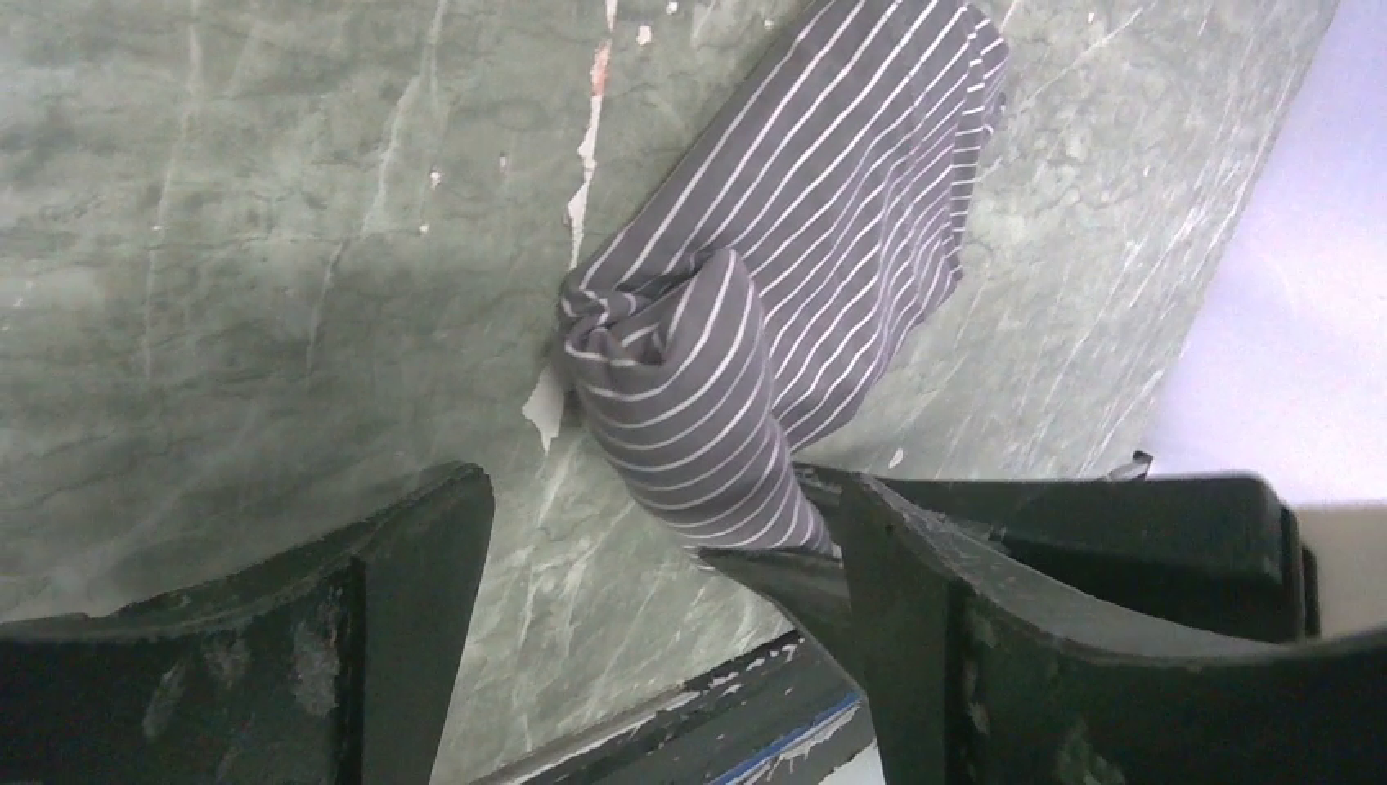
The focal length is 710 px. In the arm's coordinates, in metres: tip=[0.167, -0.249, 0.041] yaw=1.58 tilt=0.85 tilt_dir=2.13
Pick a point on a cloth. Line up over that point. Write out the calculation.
Cloth: at (743, 306)
Where the gripper would land: (652, 473)
Error right in the image: about 0.024 m
Error up in the image: about 0.032 m
Image right, in the arm's axes = (cos(yaw), sin(yaw)) = (cos(1.58), sin(1.58)) = (-0.009, 1.000)
Image up, in the arm's axes = (-sin(yaw), cos(yaw)) = (-1.000, -0.009)
Move = error right * image right + error up * image up = 0.024 * (-0.009, 1.000) + 0.032 * (-1.000, -0.009) = (-0.032, 0.024) m
New position = tip + move = (0.167, -0.249) + (-0.032, 0.024) = (0.135, -0.225) m
Distance to move = sqrt((-0.032)^2 + 0.024^2) = 0.040 m
Lined up before moving (within 0.02 m)? 0.040 >= 0.02, so no
